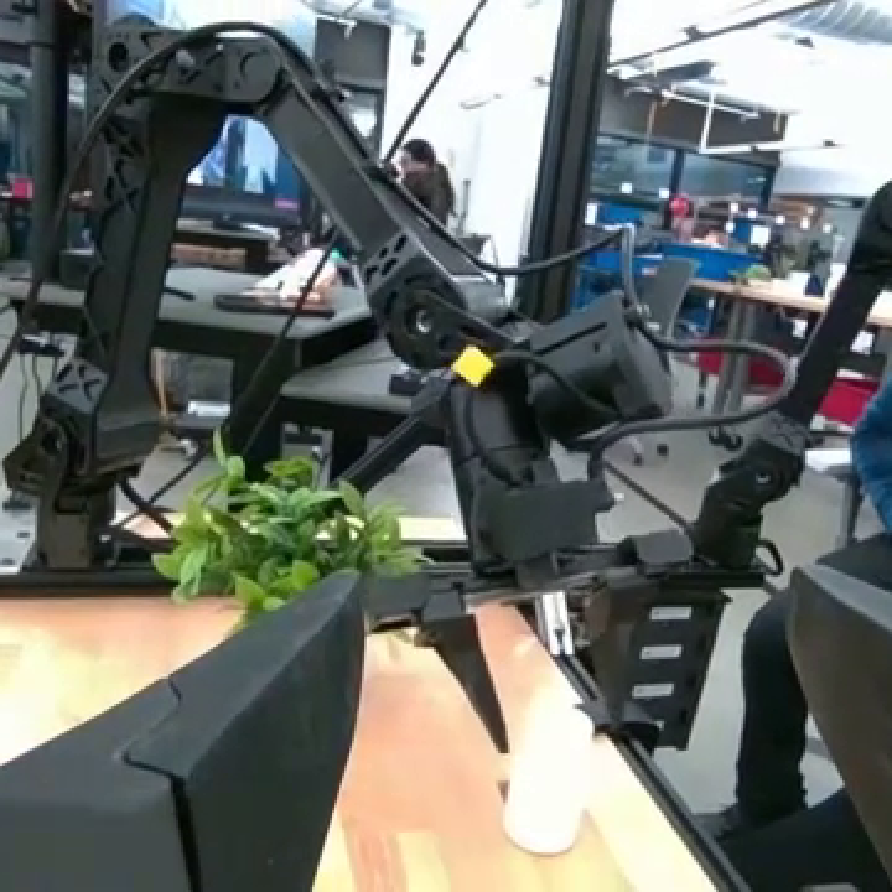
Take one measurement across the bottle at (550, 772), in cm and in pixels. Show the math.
Physical span ≈ 4.7 cm
Endpoints: (511, 766), (587, 778)
Span in pixels = √((587 - 511)² + (778 - 766)²) = 77 px
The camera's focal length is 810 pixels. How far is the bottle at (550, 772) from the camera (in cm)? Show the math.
Depth = focal length × physical span / span in pixels = 810 × 4.7 / 77 = 49.4 cm
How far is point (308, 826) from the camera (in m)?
0.08
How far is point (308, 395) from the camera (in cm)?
110.8
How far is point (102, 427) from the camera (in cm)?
58.9
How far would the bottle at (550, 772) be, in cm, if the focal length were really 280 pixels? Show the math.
Depth = focal length × physical span / span in pixels = 280 × 4.7 / 77 = 17.1 cm
